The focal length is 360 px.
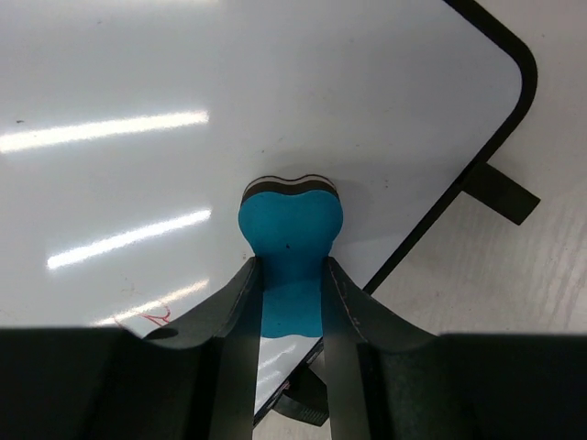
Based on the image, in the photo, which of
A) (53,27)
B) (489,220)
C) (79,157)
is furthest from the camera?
(489,220)

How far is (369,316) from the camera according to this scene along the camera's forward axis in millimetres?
86

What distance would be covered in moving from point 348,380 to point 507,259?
0.138 meters

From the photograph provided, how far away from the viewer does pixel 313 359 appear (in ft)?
0.665

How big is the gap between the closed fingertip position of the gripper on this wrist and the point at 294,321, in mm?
29

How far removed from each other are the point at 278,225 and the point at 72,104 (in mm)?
93

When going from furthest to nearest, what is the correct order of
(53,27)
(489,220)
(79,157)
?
(489,220)
(79,157)
(53,27)

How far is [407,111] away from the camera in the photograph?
0.144m

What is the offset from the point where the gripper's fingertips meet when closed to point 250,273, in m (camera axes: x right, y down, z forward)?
(-0.013, -0.001, -0.029)

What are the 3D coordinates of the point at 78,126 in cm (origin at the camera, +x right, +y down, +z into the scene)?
(-8.7, -4.0, 14.3)

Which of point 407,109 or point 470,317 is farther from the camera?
point 470,317

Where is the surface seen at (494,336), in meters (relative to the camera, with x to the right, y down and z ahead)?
(0.020, 0.011, 0.035)

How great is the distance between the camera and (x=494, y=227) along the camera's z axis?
173 mm

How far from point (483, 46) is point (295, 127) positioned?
78mm

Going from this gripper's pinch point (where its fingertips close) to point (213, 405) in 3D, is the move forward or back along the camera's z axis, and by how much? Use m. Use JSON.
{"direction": "back", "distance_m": 0.088}

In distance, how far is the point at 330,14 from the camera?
129 mm

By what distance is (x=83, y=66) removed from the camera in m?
0.133

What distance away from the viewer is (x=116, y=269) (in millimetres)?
173

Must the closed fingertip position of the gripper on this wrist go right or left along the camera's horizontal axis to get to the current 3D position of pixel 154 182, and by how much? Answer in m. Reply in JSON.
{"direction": "left", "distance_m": 0.059}

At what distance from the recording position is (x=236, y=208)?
161 millimetres

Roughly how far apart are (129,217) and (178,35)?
0.080 metres

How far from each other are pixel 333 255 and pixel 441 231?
6.0 centimetres

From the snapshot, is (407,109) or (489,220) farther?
(489,220)

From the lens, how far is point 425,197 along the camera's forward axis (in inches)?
6.36

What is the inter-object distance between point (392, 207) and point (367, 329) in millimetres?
95

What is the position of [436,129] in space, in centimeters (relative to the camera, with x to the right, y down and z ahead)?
(5.9, -3.9, 14.8)

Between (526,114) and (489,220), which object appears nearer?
(526,114)
